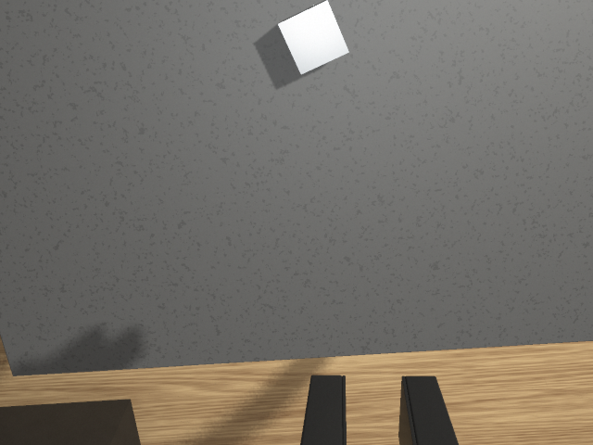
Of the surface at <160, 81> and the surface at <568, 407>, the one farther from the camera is the surface at <568, 407>.
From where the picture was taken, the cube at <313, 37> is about 0.350 metres away.
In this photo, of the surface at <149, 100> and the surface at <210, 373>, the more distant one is the surface at <210, 373>.
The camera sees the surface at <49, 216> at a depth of 0.433 metres.
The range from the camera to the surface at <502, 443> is 1.639 metres.
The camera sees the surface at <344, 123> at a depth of 0.401 metres.
